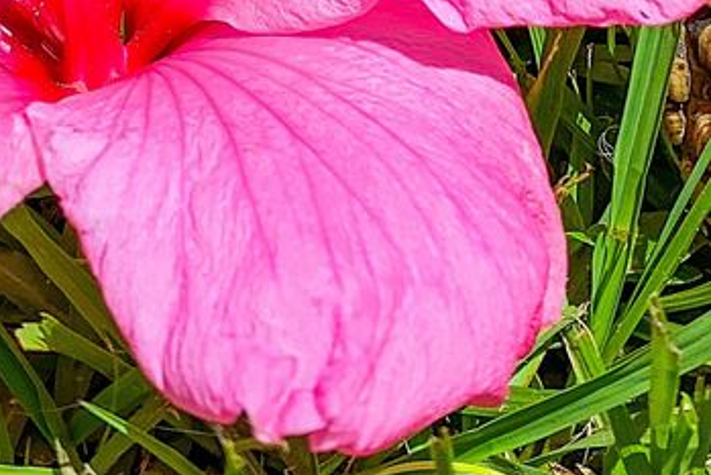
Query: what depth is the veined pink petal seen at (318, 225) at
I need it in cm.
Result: 23.1
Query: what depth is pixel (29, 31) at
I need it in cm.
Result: 28.5
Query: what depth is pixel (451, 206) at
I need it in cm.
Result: 23.7
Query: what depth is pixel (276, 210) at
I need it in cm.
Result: 23.3
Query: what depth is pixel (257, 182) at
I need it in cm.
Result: 23.6
